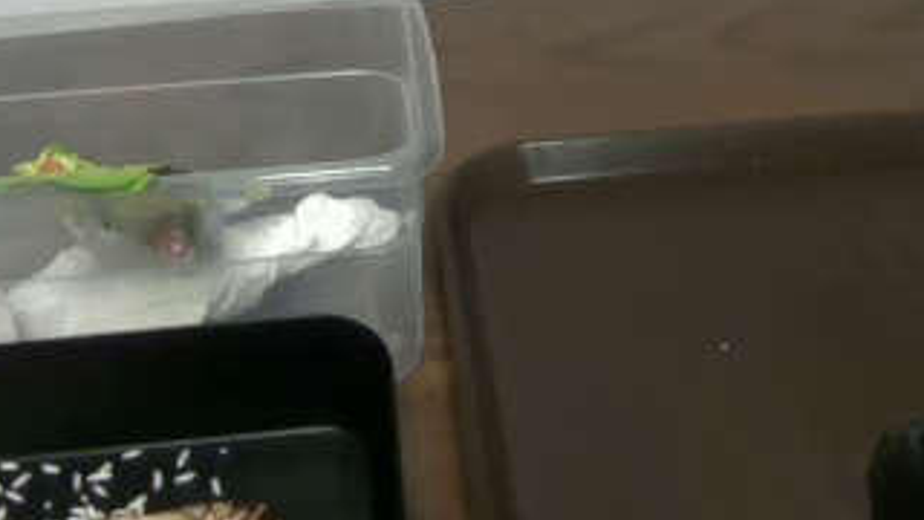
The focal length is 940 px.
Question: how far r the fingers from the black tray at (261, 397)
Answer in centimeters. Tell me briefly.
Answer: Straight-line range from the fingertips to the black tray at (261, 397): 22.2 centimeters.

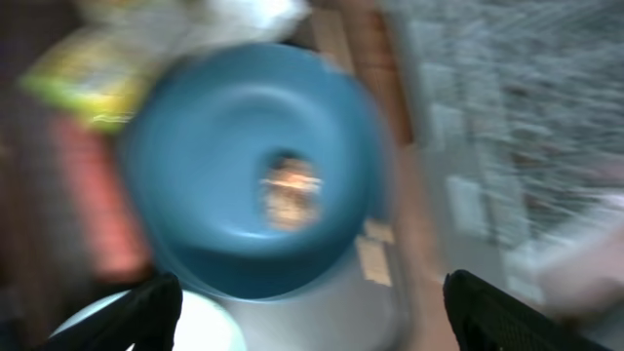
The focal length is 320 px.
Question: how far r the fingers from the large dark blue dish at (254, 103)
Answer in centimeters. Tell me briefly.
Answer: Straight-line range from the fingertips to the large dark blue dish at (254, 103): 22.0 centimeters.

